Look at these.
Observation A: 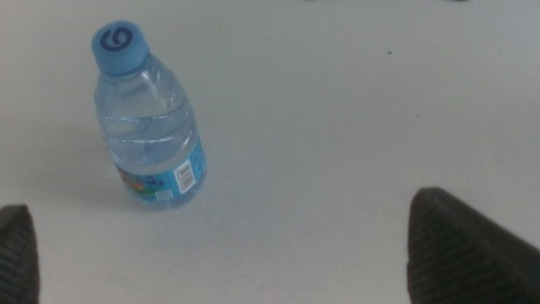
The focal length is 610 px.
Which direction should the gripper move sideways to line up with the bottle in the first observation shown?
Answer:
left
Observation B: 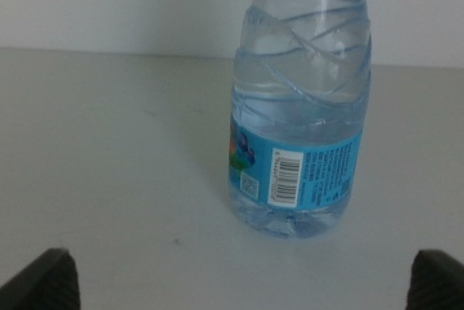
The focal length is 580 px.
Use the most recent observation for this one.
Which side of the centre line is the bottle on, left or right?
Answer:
right
